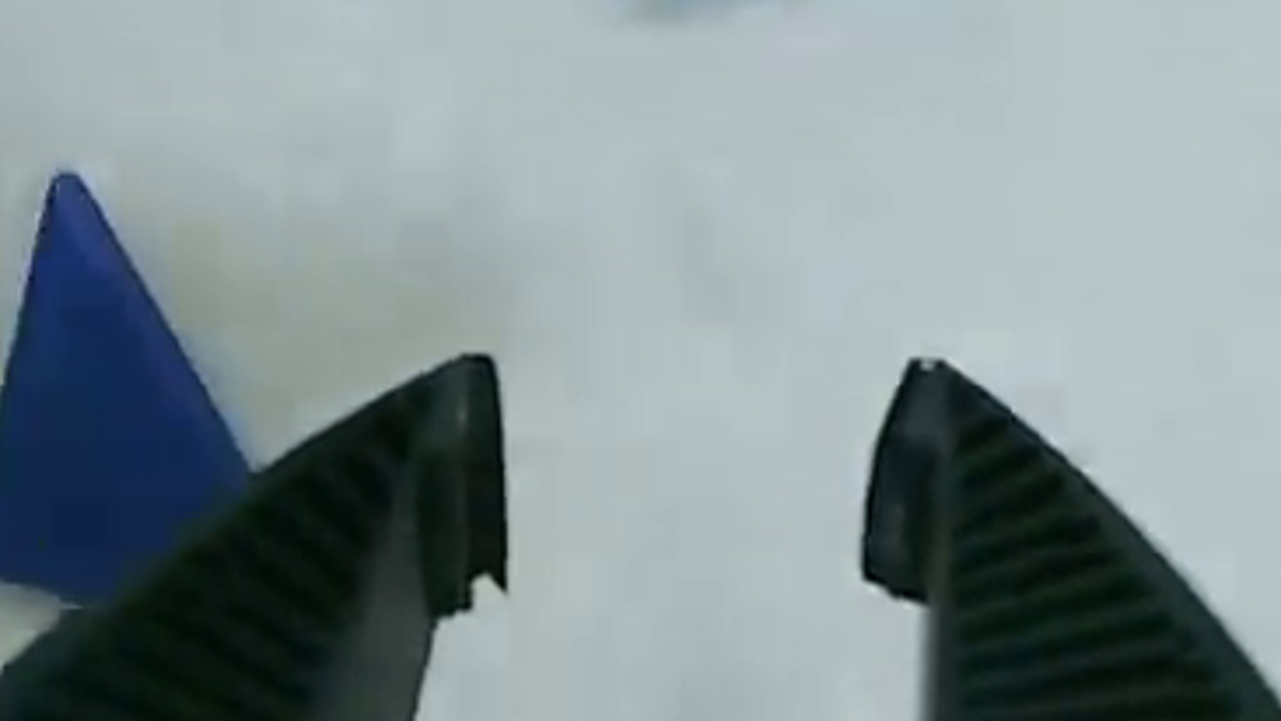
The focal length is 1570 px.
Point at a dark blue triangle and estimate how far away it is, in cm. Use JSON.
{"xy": [110, 439], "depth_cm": 18.5}
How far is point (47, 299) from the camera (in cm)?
18.6
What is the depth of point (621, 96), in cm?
18.6
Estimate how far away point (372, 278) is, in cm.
19.0
